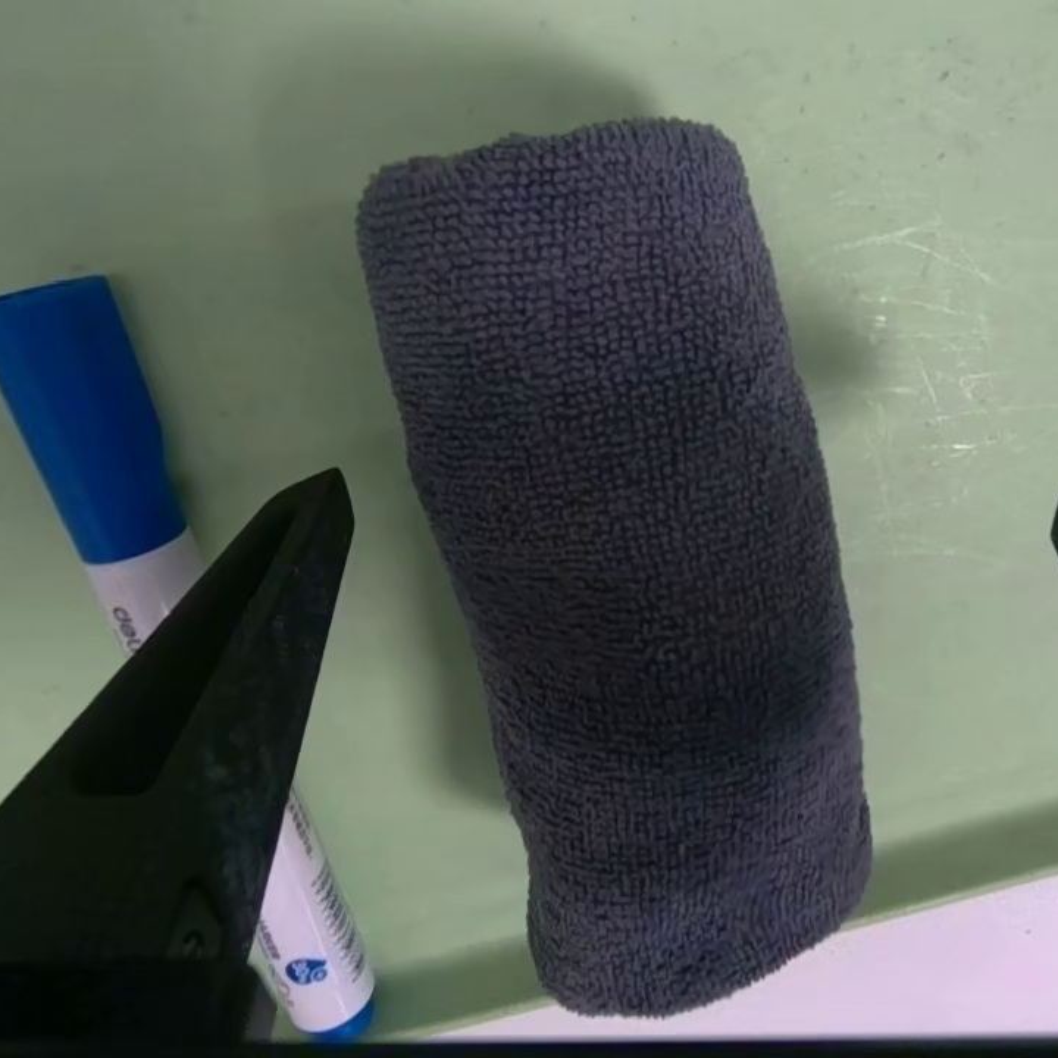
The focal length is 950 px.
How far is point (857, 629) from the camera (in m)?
0.174
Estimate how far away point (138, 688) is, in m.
0.084
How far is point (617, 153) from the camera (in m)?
0.100
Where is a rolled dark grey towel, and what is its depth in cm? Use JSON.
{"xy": [629, 588], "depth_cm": 11.2}
